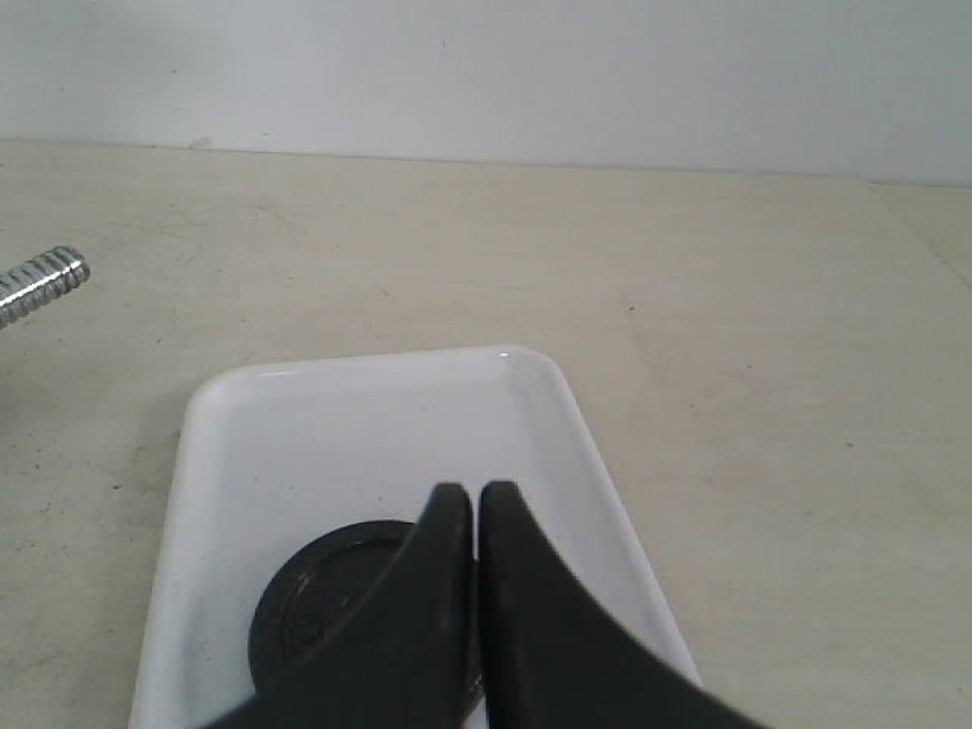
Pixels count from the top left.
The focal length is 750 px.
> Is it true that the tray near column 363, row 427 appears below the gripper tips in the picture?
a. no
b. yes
a
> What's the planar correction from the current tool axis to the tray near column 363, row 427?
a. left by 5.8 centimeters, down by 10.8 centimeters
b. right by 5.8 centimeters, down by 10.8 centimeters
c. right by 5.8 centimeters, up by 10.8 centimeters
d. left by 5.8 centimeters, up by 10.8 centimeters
a
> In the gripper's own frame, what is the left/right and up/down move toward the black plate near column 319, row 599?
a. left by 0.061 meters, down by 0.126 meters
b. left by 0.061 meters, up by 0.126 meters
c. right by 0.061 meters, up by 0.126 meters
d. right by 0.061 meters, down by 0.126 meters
a
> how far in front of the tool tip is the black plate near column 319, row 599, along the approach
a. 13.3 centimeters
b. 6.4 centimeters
a
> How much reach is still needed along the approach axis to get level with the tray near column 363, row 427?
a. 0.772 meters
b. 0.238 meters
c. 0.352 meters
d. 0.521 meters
b
